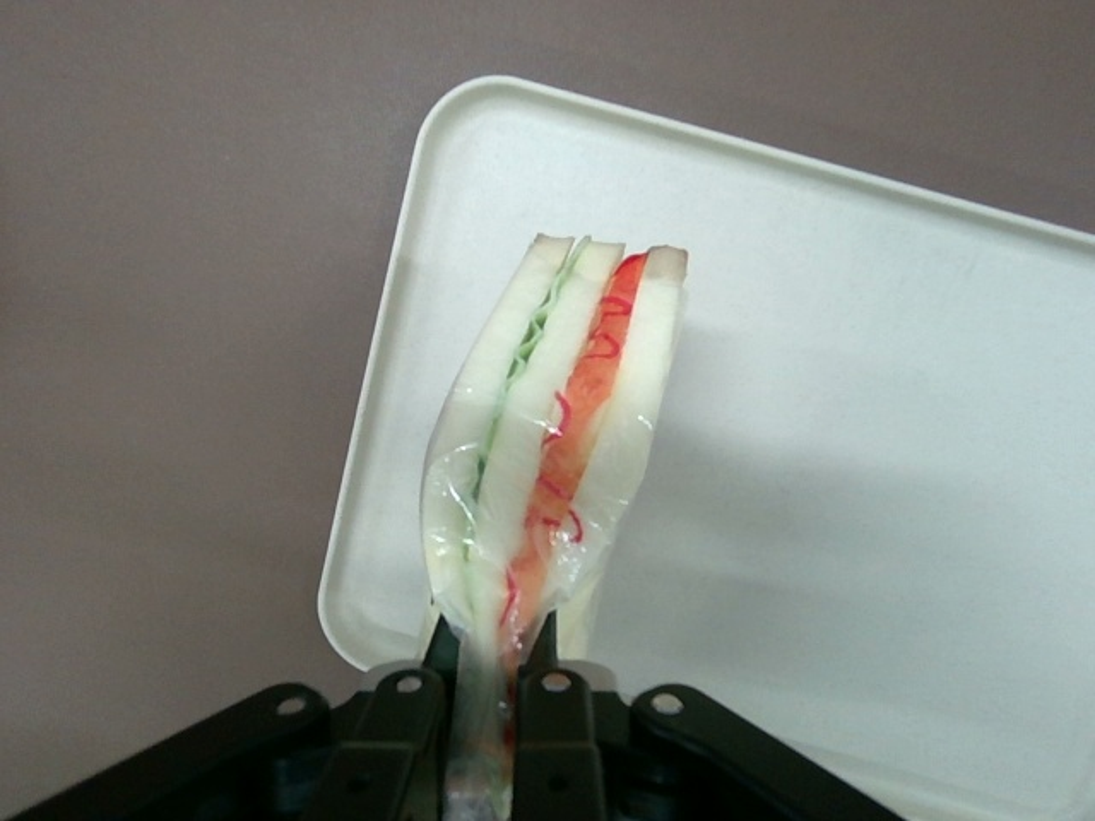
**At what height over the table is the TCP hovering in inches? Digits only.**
5.5

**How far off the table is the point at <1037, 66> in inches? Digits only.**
0.0

